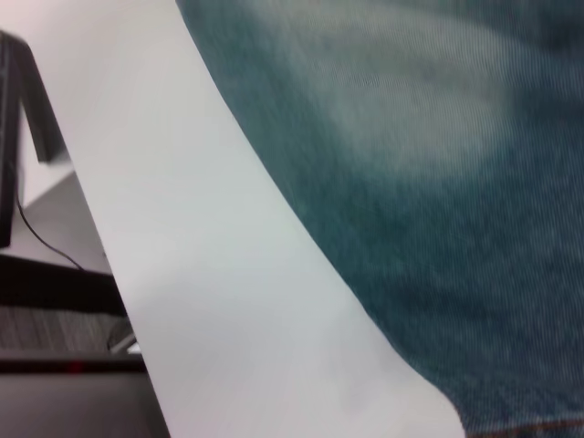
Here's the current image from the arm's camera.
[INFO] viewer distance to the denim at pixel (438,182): 22 centimeters
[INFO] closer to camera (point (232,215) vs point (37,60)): point (232,215)
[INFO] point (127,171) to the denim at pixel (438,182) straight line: 18 centimeters
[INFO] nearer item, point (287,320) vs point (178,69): point (287,320)
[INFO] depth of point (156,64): 32 centimeters
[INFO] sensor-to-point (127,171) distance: 32 centimeters
